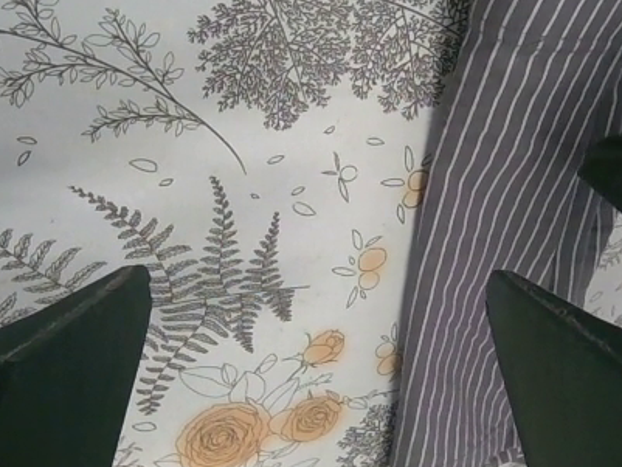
Q1. What's the range from the camera to pixel (346,202)? A rough figure will do. Don't use digits.
A1. Twenty-three centimetres

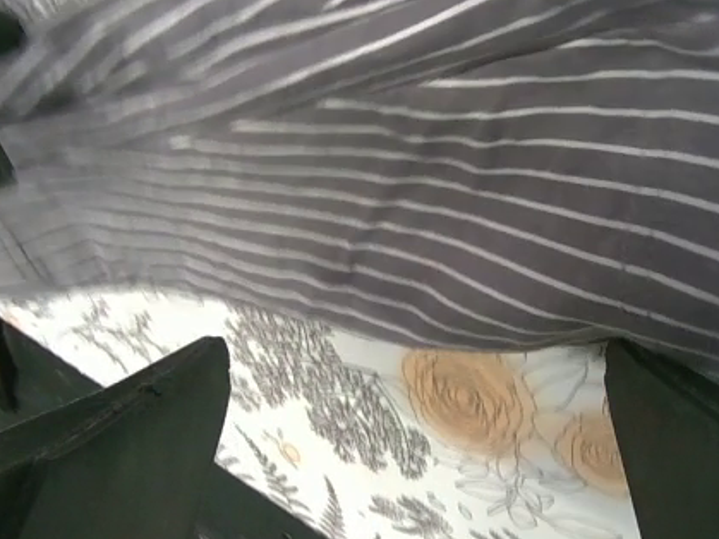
Q2. What's the range from the camera to pixel (501,395)? A rough figure will do. Don't use digits.
A2. Seventeen centimetres

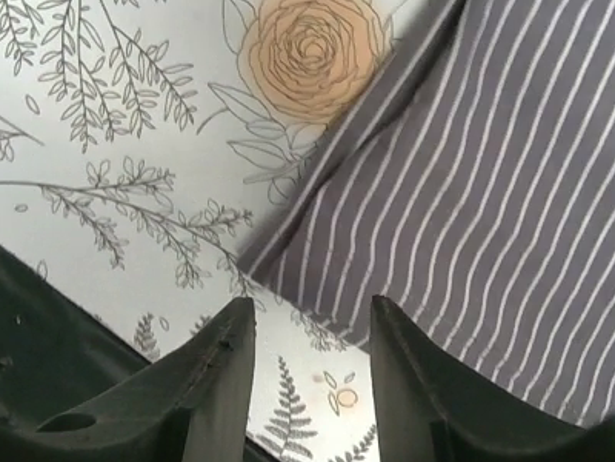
Q3. What's the range from the camera to pixel (415,57)? A rough figure will do. Don't use digits.
A3. Seventeen centimetres

